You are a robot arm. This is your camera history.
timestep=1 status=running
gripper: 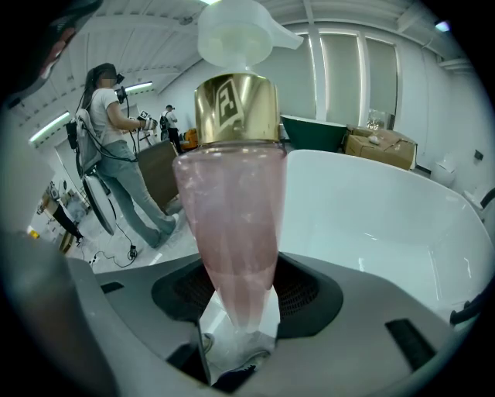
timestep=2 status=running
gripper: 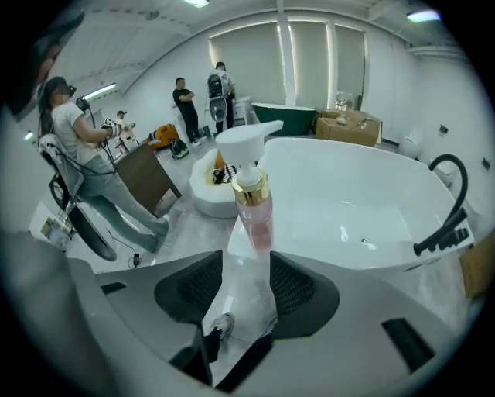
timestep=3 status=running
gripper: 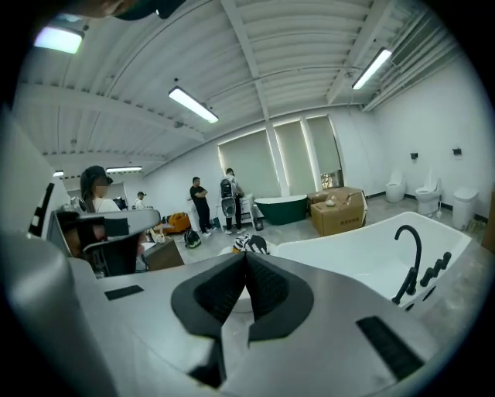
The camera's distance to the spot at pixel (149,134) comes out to 2.0 meters.
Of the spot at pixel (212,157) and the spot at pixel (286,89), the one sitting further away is the spot at pixel (212,157).
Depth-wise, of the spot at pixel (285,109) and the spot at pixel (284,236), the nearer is the spot at pixel (284,236).
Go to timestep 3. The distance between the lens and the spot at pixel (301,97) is 2.1 meters.
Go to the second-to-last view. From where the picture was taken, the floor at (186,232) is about 1.0 meters away.
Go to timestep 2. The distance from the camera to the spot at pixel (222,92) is 1.6 meters.
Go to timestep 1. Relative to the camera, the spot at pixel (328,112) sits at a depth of 1.9 meters.
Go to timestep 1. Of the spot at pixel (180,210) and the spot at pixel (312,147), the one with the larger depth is the spot at pixel (312,147).
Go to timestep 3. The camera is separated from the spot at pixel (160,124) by 1.6 meters.
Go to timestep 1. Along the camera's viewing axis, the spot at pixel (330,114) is 1.9 meters out.
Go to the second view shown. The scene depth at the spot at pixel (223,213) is 1.0 meters.
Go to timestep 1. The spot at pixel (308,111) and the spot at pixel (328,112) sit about 0.4 meters from each other.
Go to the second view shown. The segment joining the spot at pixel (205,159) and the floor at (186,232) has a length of 0.8 meters.
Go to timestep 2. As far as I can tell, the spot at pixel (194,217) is 1.1 meters from the camera.
